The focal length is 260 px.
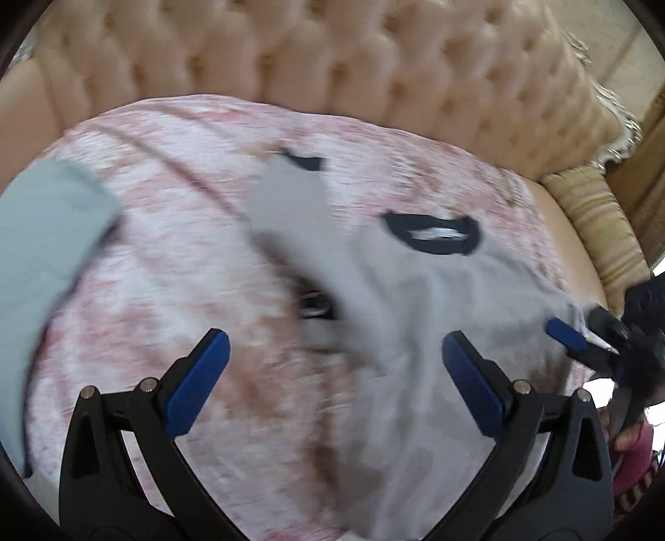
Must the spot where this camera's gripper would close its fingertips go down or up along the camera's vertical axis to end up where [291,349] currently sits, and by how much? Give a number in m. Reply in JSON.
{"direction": "down", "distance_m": 0.034}

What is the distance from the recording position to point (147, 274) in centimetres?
16.4

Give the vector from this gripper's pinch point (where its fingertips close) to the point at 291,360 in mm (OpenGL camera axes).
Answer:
(-34, -42, -61)

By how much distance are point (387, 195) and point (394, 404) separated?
0.241m

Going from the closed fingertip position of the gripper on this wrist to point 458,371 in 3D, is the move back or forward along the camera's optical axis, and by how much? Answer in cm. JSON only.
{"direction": "back", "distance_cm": 4.1}

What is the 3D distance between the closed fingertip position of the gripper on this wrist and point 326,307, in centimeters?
8.8

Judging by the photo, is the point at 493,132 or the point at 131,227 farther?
the point at 493,132

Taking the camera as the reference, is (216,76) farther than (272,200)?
Yes

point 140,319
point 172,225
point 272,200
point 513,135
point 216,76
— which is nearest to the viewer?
point 140,319

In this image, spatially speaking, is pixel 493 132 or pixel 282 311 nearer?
pixel 282 311

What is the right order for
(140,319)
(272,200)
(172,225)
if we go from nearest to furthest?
(140,319), (172,225), (272,200)

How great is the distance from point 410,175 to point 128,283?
373mm

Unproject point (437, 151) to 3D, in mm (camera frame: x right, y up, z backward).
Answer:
(206, 225, -450)

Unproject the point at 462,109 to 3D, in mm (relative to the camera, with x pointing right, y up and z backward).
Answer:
(277, 333, -431)

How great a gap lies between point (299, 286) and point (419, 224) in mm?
162

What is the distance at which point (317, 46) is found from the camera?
1.052ft

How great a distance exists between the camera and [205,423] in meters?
0.129

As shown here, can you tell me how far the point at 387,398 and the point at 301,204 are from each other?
8.14 inches

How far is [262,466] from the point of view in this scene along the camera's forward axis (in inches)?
5.23

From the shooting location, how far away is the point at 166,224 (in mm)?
192

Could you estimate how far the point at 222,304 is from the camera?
181mm

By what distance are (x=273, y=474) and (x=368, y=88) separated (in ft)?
1.821

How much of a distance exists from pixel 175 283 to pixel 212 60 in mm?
406

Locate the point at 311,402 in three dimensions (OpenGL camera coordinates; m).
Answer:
(-0.019, -0.111, -0.183)

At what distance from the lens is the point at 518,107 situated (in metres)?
0.407

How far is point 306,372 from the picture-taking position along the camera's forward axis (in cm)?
19.4

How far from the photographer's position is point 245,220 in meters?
0.229
